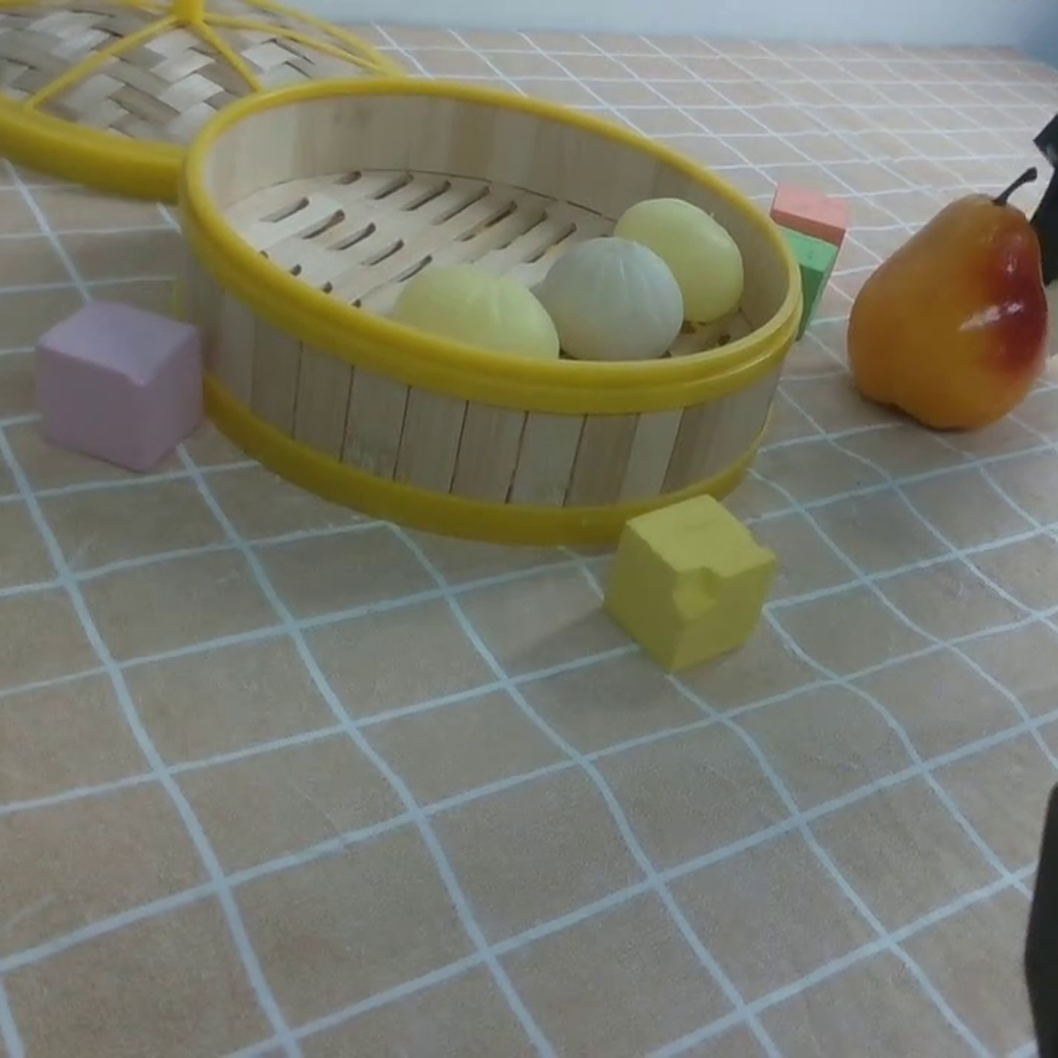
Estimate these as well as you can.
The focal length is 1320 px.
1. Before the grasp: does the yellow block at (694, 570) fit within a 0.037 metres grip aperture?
No
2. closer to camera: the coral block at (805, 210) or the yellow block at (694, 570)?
The yellow block
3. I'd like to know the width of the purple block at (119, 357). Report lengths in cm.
Roughly 5.1 centimetres
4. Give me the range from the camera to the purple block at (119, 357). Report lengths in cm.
Roughly 39.3 centimetres
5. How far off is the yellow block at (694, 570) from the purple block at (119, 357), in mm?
Roughly 181 millimetres
